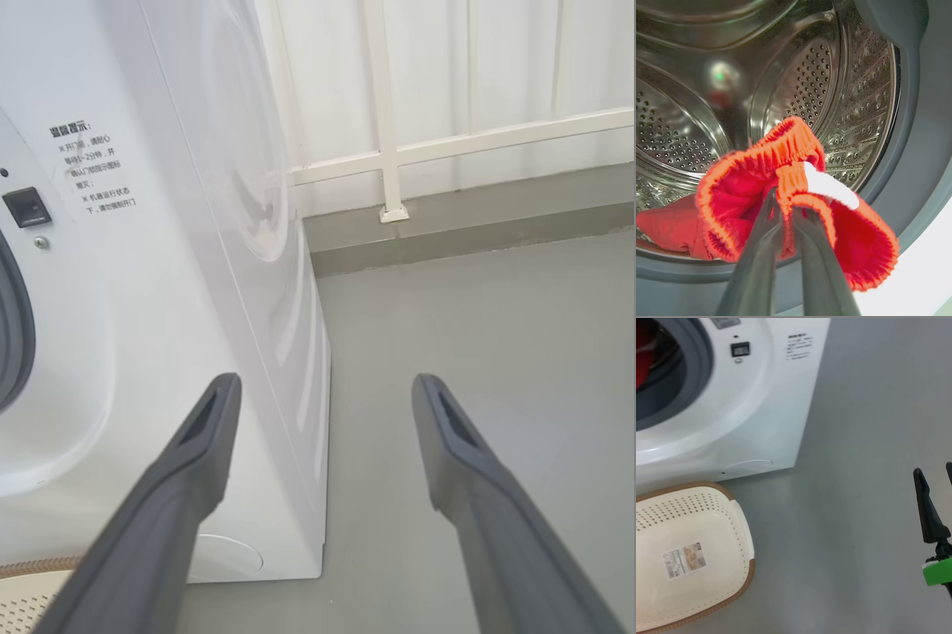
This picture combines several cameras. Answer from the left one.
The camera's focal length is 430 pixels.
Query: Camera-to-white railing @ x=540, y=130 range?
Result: 0.903 m
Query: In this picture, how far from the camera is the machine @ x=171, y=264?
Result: 0.238 m
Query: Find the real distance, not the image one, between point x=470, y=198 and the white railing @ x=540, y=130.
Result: 0.196 m
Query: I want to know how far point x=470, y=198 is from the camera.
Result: 1.020 m
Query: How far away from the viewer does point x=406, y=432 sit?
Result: 0.598 m
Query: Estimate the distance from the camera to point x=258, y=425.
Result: 0.312 m
